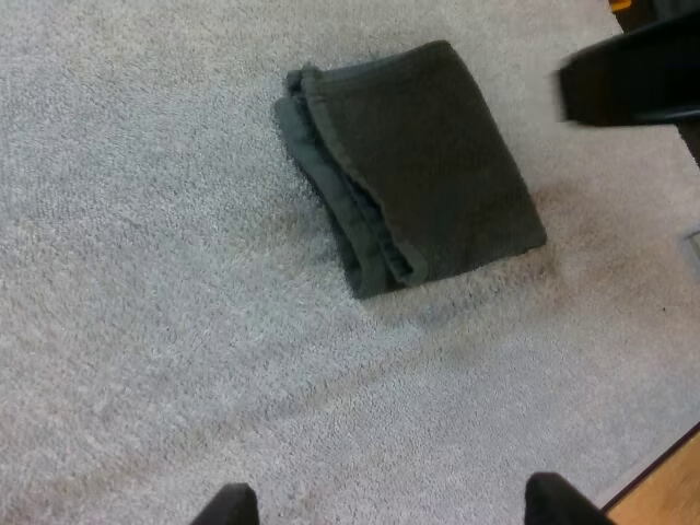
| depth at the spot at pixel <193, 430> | 28.2 centimetres. |
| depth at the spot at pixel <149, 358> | 28.2 centimetres. |
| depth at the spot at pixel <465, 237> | 38.9 centimetres. |
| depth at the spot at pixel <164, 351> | 28.6 centimetres. |
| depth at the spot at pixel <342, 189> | 35.7 centimetres. |
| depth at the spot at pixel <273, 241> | 33.1 centimetres. |
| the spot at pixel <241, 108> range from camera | 34.6 centimetres. |
